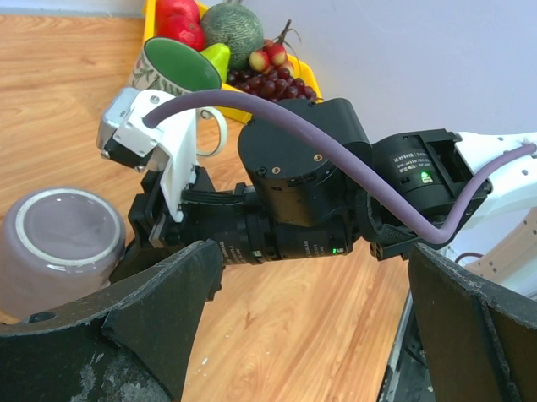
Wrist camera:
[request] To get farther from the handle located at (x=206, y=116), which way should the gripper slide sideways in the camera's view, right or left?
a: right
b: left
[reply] a
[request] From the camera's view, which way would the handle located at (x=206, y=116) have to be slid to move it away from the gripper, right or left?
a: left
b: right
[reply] a
